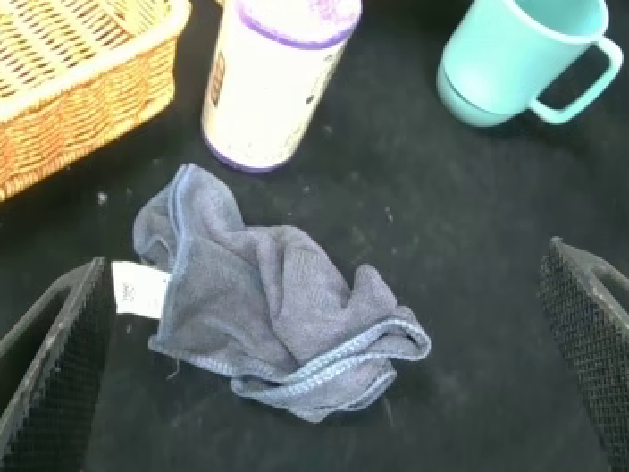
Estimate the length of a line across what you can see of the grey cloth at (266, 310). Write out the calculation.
Physical size ≈ 15.3 cm
Opposite edges: (135, 234), (390, 382)
Size in pixels = √((390 - 135)² + (382 - 234)²) = 295 px
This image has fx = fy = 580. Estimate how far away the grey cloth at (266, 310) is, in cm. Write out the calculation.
Distance from the camera = focal length · physical size / size in pixels = 580 · 15.3 / 295 = 30.1 cm
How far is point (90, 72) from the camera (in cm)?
28.2
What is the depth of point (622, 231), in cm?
42.3
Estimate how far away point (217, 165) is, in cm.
35.5
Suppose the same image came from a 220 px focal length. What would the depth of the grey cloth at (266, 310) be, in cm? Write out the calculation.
Distance from the camera = focal length · physical size / size in pixels = 220 · 15.3 / 295 = 11.4 cm
